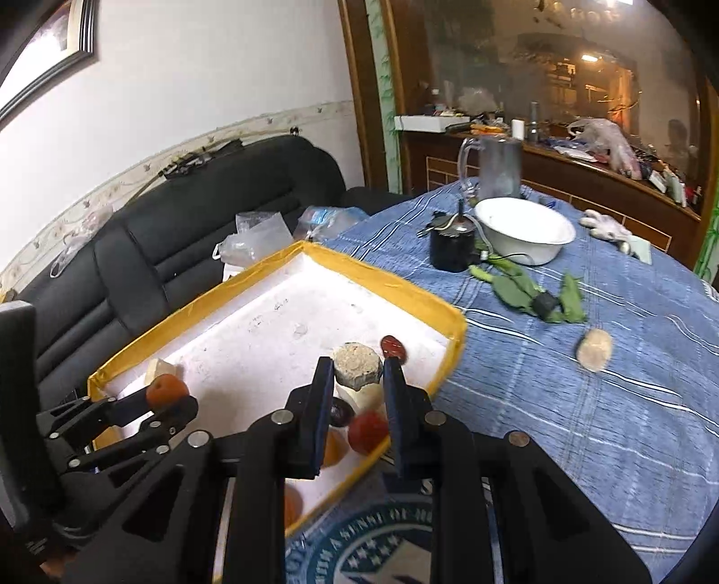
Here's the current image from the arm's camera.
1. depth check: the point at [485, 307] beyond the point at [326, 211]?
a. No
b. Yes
a.
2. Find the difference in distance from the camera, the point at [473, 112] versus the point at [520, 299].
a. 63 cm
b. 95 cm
a.
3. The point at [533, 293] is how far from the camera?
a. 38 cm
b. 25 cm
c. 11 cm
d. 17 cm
b.
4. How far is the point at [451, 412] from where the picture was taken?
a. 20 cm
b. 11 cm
a.
